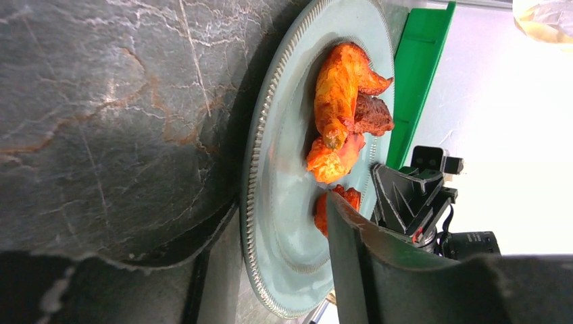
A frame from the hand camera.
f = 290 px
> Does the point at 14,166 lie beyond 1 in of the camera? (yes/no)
yes
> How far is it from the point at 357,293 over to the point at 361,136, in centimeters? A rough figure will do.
15
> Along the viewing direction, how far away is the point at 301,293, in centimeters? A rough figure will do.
21
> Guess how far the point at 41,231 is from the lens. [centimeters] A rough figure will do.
7
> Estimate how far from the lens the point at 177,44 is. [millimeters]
89
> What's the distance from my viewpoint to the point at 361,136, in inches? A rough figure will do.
8
